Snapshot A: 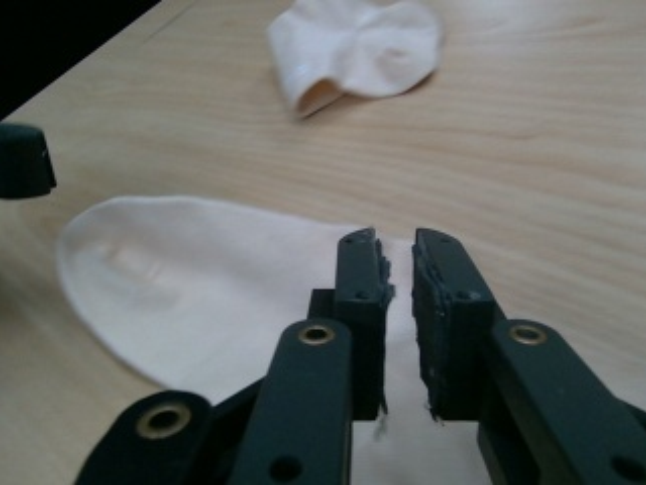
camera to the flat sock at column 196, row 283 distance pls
around 20.1cm
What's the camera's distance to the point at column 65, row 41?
around 54.6cm
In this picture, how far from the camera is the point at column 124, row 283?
around 21.6cm
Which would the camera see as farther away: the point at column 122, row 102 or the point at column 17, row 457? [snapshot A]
the point at column 122, row 102
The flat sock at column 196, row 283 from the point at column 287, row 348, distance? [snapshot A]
around 14.1cm
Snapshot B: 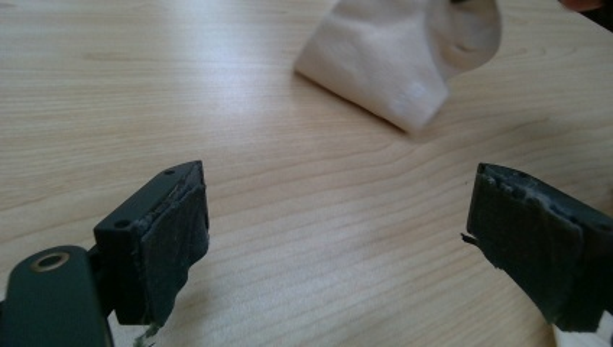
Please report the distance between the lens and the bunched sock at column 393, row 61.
around 18.0cm
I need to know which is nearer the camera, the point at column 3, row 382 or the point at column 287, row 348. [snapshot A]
the point at column 287, row 348
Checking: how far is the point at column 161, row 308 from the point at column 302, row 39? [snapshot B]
around 21.3cm
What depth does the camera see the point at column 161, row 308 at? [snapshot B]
around 6.7cm
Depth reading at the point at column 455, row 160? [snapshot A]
around 18.9cm
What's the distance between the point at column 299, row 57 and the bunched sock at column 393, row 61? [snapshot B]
around 5.7cm
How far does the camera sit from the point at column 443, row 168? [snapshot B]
around 17.6cm
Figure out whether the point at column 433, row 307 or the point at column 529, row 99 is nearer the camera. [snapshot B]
the point at column 433, row 307
